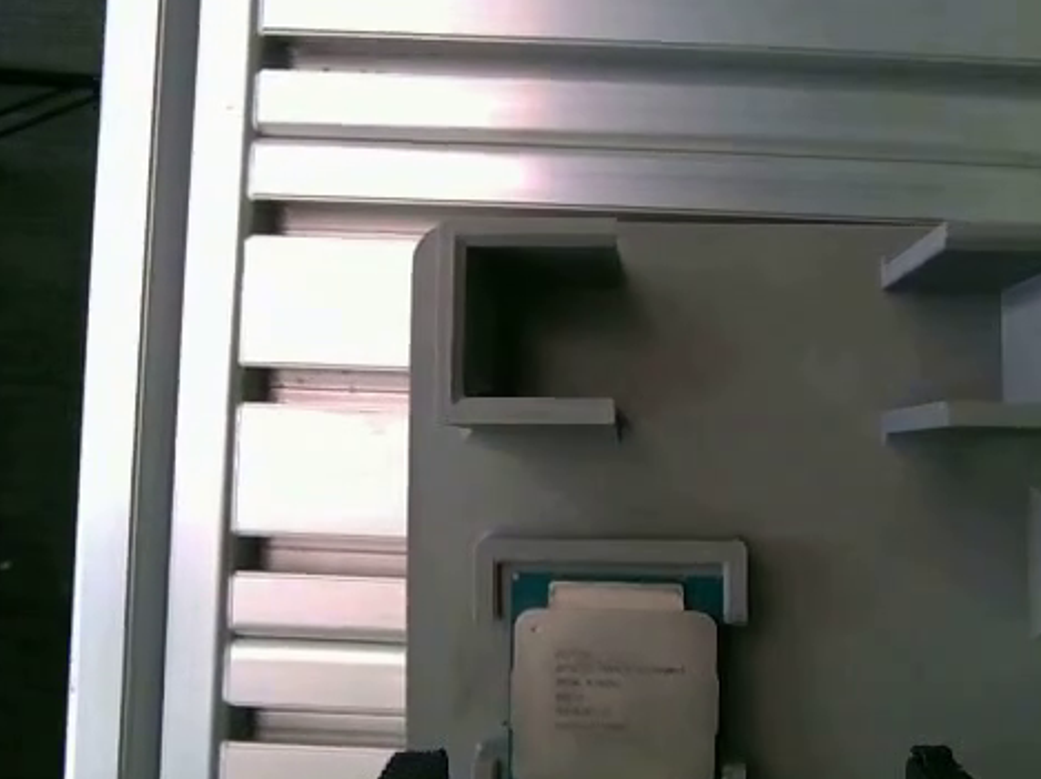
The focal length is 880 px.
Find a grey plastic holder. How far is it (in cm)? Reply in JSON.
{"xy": [504, 276], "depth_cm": 18.7}
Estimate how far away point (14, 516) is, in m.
1.045
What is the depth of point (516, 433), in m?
0.199
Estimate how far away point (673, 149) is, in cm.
21.1
